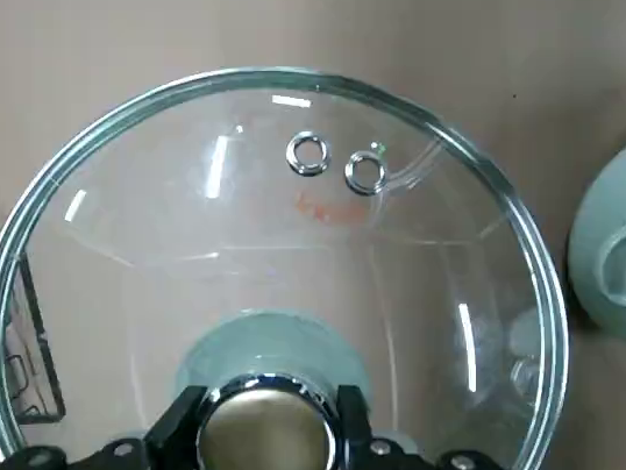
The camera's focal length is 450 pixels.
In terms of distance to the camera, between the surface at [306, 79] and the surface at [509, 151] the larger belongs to the surface at [509, 151].
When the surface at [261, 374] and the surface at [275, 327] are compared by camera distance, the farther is the surface at [275, 327].
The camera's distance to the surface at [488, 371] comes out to 21.8 centimetres.
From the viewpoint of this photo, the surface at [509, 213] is 19.8 centimetres away.
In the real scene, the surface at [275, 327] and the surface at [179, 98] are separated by 10.2 centimetres, point to point.
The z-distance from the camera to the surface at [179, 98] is 18.6 centimetres.
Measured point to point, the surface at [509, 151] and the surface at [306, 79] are 35.2 centimetres apart.
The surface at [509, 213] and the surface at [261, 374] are 13.0 centimetres apart.
